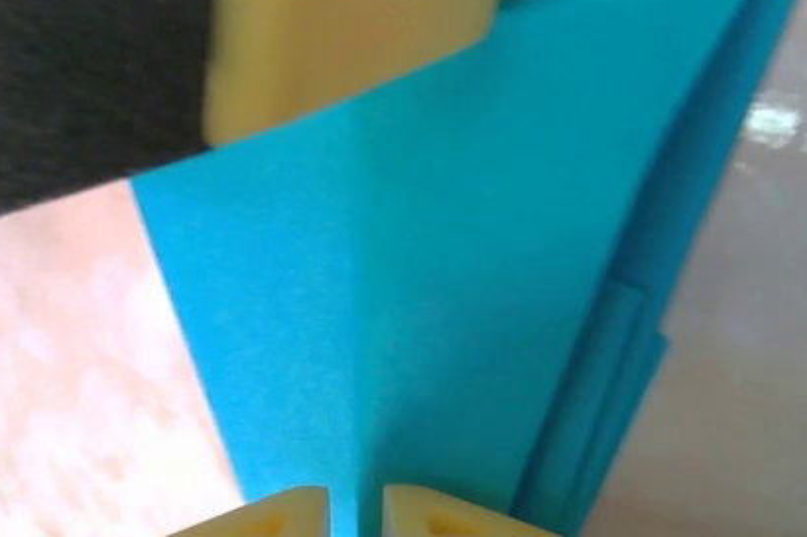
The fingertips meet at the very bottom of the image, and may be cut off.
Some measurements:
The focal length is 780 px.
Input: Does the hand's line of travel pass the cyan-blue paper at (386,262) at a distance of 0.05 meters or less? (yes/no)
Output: yes
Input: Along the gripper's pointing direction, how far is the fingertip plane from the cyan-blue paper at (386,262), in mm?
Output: 17 millimeters
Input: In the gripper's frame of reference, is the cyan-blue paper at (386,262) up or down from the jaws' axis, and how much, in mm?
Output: 27 millimeters up
